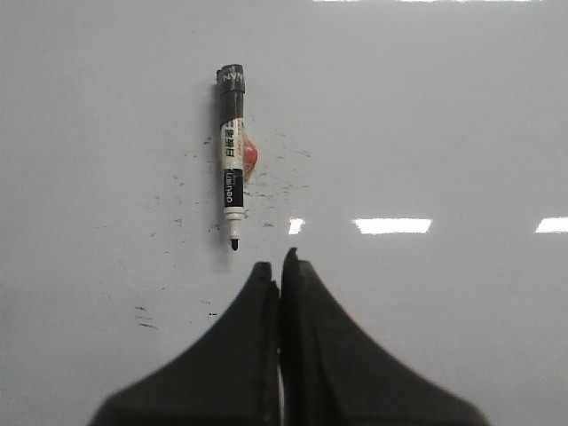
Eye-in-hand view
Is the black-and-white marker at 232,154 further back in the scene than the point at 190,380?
Yes.
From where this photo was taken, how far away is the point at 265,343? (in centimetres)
8.4 cm from the camera.
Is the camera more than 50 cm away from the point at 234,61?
No.
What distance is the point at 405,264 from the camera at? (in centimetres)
34.1 cm.
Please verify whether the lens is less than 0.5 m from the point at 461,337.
Yes.
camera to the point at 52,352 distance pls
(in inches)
About 12.5 in from the camera.
